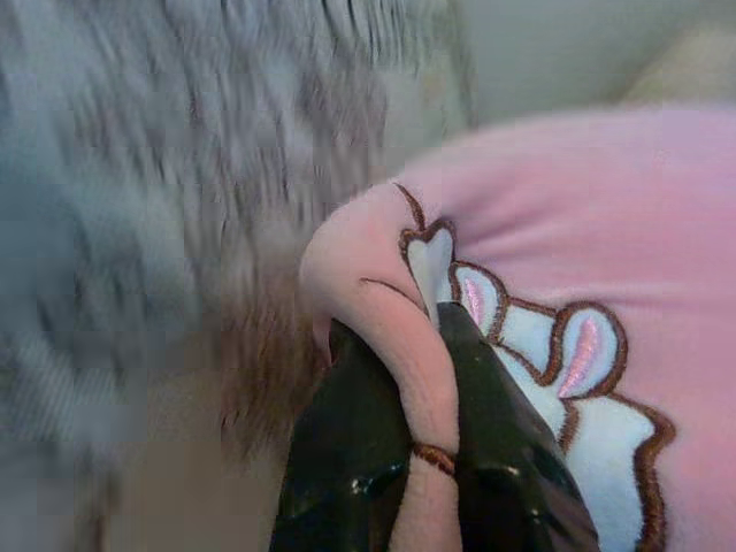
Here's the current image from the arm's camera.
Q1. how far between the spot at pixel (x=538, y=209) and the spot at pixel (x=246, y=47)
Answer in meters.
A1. 0.133 m

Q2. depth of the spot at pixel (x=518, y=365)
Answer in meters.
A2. 0.102 m

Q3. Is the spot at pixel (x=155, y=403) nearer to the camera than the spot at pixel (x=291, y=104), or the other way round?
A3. The spot at pixel (x=155, y=403)

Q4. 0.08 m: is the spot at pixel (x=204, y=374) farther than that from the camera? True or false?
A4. True

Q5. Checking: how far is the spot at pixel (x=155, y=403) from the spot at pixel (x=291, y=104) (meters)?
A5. 0.139 m

